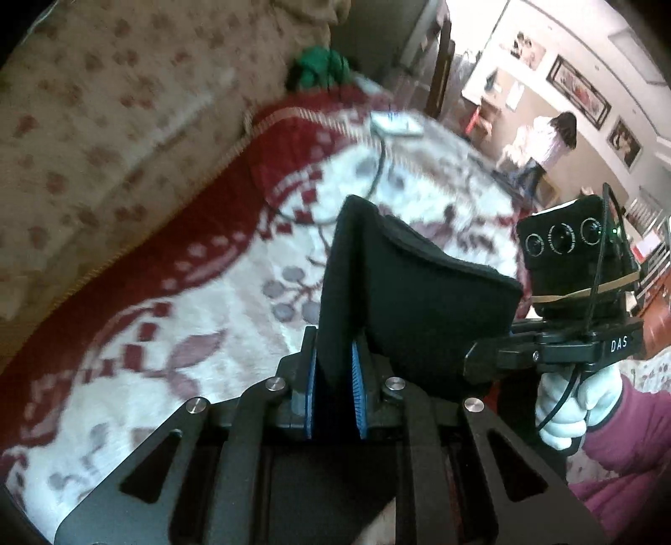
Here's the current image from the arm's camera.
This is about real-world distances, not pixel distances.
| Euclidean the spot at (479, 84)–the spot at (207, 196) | 188.4 in |
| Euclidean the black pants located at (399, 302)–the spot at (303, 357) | 2.0 in |
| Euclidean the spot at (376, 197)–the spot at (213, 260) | 8.6 in |
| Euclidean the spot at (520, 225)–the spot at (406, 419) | 8.2 in |
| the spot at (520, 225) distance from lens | 7.2 in |
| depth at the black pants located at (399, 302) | 4.5 in |
